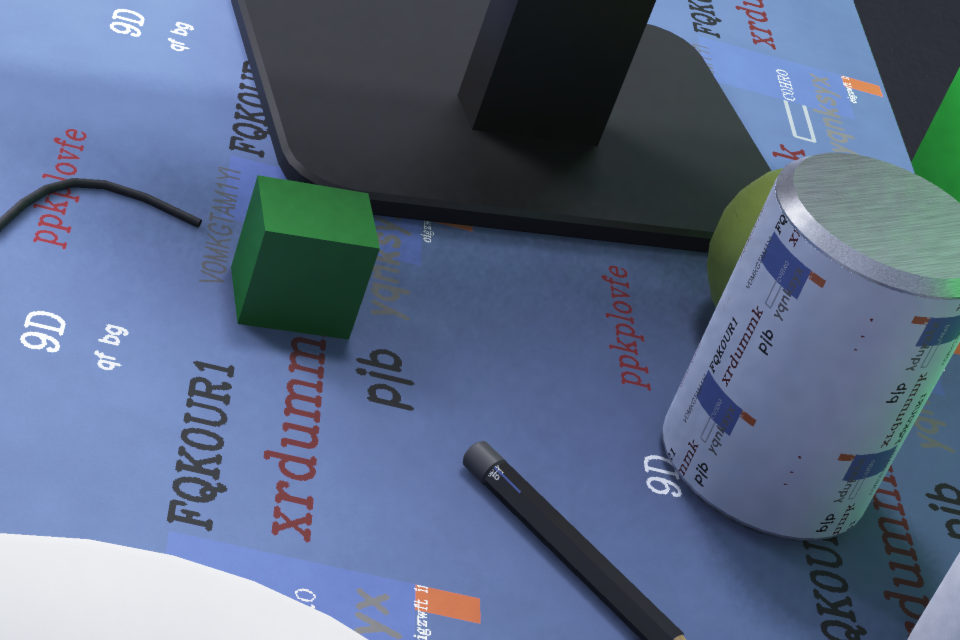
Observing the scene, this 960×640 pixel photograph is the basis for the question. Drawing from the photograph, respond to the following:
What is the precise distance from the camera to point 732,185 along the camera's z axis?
0.826 meters

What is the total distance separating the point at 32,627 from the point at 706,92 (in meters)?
0.462

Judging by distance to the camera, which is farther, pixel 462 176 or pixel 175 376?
pixel 462 176

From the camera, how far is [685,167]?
32.51 inches

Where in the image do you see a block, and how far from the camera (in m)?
(304, 258), 0.655 m

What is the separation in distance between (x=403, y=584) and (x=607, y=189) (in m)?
0.249

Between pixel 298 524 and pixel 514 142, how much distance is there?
0.249 meters

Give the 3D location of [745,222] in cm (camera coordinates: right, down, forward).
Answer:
(9.4, -3.5, 71.7)

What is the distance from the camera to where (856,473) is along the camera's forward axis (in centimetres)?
64.7

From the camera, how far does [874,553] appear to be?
26.53 inches

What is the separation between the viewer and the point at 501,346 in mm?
703

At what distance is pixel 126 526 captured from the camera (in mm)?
576

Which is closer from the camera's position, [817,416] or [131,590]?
[131,590]

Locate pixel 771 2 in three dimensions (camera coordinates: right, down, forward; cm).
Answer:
(14.6, -15.9, 101.1)

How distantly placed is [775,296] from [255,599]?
190 millimetres

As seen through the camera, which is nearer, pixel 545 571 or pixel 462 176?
pixel 545 571

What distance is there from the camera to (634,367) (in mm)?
718

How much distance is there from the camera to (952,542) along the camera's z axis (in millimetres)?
692
